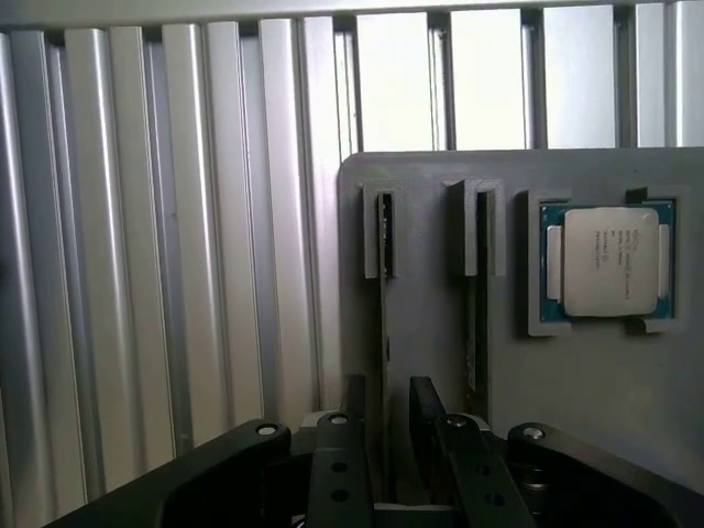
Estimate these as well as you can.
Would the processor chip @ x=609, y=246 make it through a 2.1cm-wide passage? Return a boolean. False
